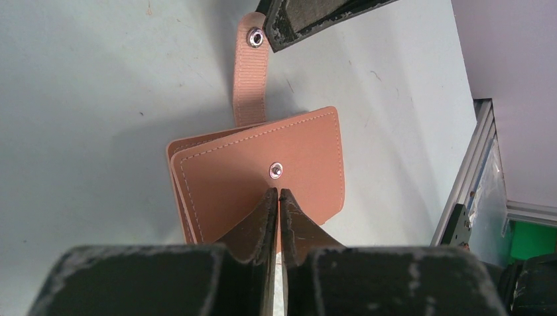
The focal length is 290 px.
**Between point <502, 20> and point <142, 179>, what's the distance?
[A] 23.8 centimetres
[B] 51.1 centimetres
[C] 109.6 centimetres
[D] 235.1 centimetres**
[B]

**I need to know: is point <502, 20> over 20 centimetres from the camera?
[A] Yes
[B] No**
[A]

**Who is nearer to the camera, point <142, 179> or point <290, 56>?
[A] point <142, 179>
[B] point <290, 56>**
[A]

